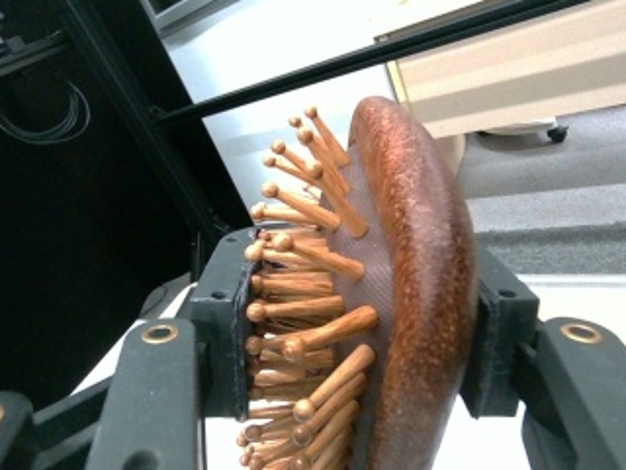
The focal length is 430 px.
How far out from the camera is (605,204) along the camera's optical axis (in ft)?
4.202

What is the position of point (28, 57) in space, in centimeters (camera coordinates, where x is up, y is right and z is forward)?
(48.8, -78.3, 114.6)

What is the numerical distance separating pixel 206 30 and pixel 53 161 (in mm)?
627

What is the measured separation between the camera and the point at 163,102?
4.326ft

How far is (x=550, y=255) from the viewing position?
121.0 centimetres

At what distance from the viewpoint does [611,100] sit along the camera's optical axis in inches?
43.78

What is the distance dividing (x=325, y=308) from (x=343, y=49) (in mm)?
1269

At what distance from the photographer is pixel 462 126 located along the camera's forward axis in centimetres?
129.7

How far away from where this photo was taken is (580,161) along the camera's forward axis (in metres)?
1.494

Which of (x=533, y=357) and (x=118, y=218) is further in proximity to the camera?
(x=118, y=218)

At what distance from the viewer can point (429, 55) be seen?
119.2 centimetres

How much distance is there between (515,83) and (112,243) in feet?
4.354

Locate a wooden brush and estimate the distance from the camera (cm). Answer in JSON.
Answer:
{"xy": [411, 284], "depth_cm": 6.7}

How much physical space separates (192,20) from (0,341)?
3.658 feet

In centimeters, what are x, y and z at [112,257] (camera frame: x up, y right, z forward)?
(-7.6, -67.4, 141.3)

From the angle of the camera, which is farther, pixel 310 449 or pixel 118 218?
pixel 118 218

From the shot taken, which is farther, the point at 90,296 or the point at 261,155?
the point at 261,155

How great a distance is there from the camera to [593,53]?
105.4 cm
